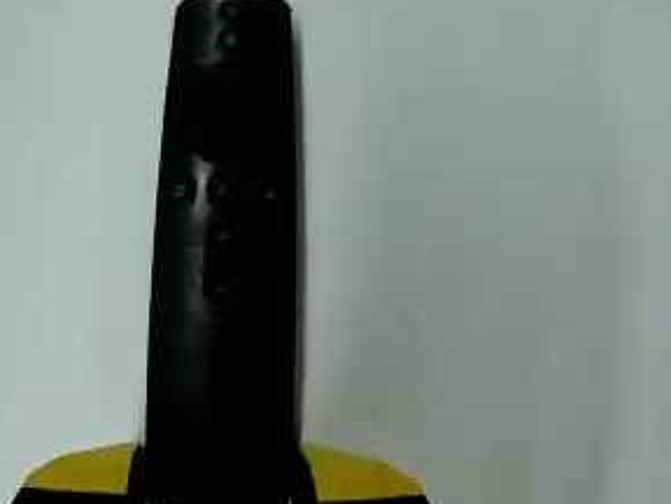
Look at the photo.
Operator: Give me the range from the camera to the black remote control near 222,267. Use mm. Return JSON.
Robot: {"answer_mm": 118}
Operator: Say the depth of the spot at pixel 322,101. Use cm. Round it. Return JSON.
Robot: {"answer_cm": 15}
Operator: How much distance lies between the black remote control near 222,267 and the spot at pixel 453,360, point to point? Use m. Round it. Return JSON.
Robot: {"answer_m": 0.08}
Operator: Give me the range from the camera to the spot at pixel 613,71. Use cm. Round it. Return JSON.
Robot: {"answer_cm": 18}
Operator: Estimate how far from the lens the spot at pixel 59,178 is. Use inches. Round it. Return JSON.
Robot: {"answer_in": 5}
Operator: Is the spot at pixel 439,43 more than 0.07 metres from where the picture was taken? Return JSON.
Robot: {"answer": true}
